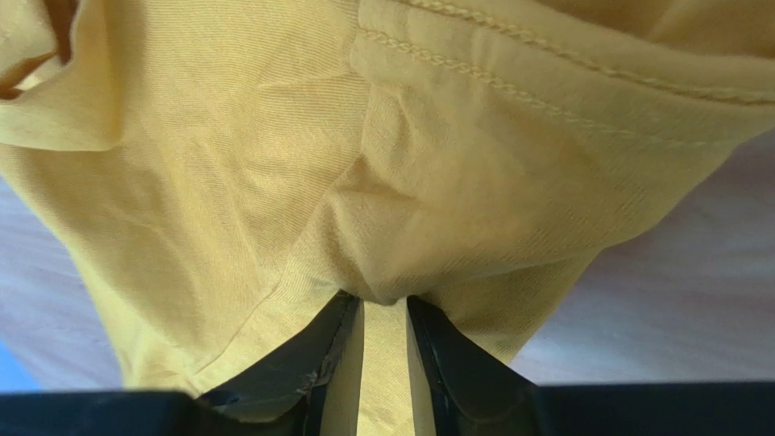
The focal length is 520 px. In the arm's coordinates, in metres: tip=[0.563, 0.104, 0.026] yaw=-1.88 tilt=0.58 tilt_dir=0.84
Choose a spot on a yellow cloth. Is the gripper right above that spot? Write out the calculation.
Yellow cloth: at (387, 119)
Spot straight below the gripper: (394, 276)
Error right in the image ≈ 0.000 m
Error up in the image ≈ 0.052 m
Image right, in the arm's axes = (cos(yaw), sin(yaw)) = (cos(-1.88), sin(-1.88)) = (-0.304, -0.953)
Image up, in the arm's axes = (-sin(yaw), cos(yaw)) = (0.953, -0.304)
Move = error right × image right + error up × image up = 0.000 × (-0.304, -0.953) + 0.052 × (0.953, -0.304) = (0.050, -0.016) m
Target = tip + move = (0.563, 0.104) + (0.050, -0.016) = (0.613, 0.088) m
Distance to move = √(0.050² + (-0.016)²) = 0.052 m
Lined up (within 0.02 m)? 0.052 ≥ 0.02, so no
